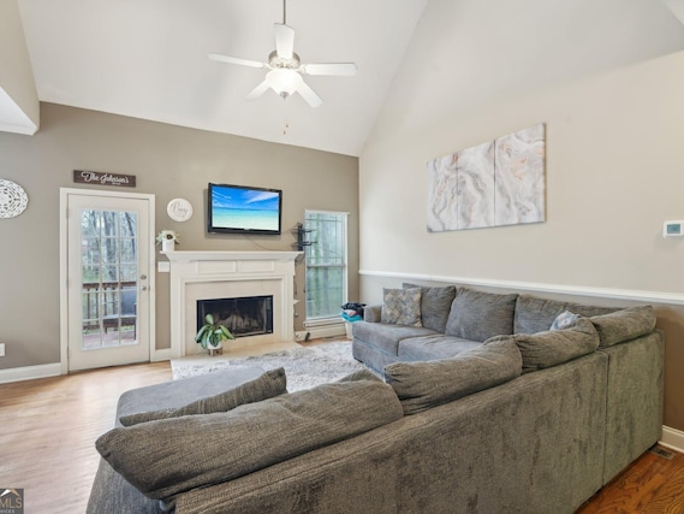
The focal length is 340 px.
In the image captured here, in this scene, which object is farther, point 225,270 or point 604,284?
point 225,270

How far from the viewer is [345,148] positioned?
5328 millimetres

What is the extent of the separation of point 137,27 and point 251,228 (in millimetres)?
2419

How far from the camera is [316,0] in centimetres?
351

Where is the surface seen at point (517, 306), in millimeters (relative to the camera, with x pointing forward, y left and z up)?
(3078, -1567, -441)

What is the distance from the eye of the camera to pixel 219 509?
2.36 ft

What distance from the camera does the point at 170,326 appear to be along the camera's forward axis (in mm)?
4118

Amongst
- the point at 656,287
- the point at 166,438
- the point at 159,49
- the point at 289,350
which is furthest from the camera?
the point at 289,350

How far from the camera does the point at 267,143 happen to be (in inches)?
187

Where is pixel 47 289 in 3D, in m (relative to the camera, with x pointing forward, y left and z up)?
(3.52, 3.16, -0.35)

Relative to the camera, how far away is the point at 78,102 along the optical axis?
3.61 m

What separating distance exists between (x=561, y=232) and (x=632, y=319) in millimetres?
1023

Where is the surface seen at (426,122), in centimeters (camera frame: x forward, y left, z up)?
(425, -104, 168)

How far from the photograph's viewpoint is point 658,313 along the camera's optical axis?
2.47 metres

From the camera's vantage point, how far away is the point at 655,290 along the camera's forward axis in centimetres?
245

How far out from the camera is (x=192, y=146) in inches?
167

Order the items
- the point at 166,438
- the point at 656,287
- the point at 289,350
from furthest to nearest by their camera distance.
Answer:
the point at 289,350
the point at 656,287
the point at 166,438

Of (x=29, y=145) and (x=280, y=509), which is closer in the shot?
(x=280, y=509)

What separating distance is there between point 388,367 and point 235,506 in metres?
0.66

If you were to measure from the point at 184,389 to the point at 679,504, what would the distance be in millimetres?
2806

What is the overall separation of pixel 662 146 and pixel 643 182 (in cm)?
25

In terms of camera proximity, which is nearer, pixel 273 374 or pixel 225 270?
pixel 273 374

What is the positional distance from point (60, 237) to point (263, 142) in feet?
8.74
